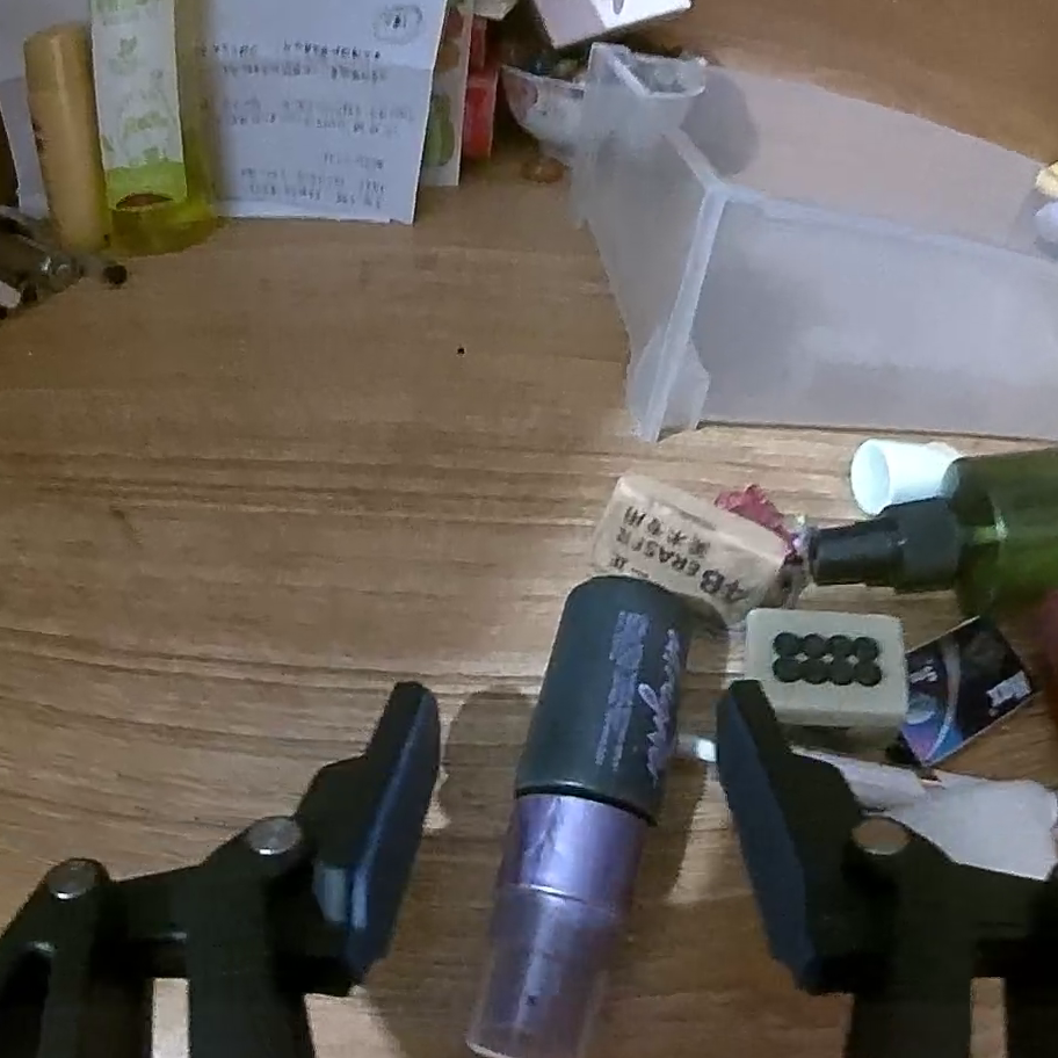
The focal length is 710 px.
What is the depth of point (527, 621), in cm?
14.5
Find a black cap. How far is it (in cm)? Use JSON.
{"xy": [608, 695], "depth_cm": 11.3}
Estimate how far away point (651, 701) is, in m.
0.12
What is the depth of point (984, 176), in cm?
30.2
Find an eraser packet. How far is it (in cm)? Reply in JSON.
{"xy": [685, 556], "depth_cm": 15.5}
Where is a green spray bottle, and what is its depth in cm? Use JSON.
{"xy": [1021, 519], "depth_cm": 14.7}
